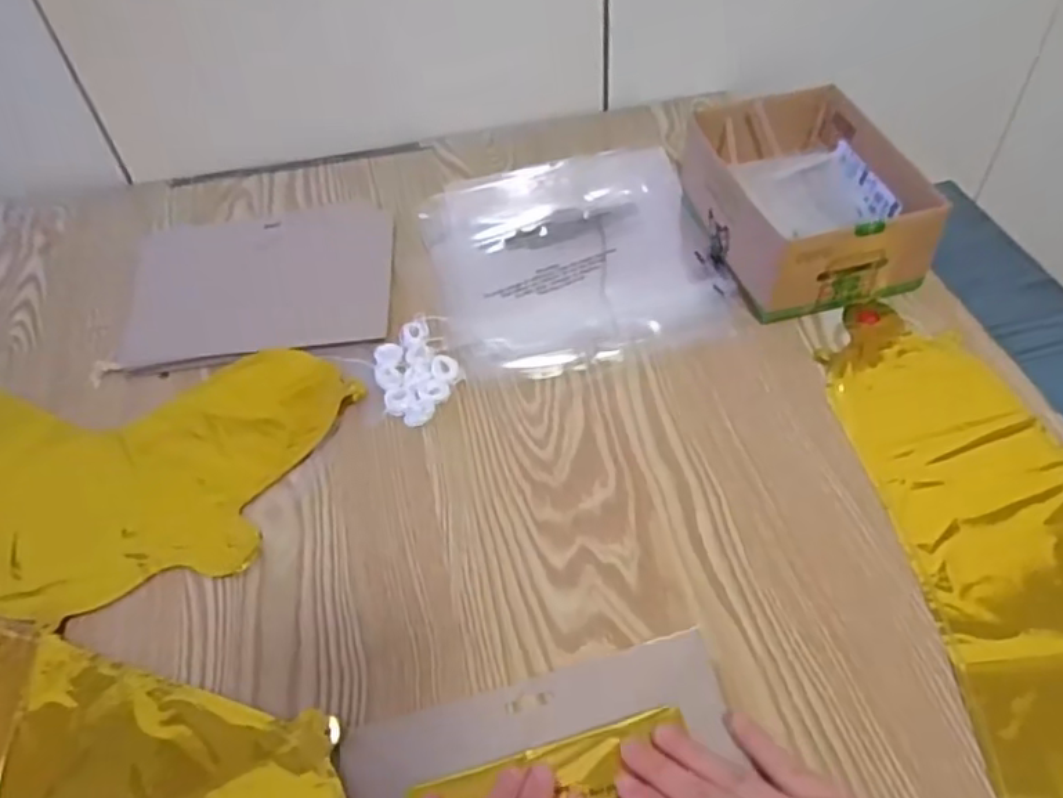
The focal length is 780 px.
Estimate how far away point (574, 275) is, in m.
0.619
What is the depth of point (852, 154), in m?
0.550
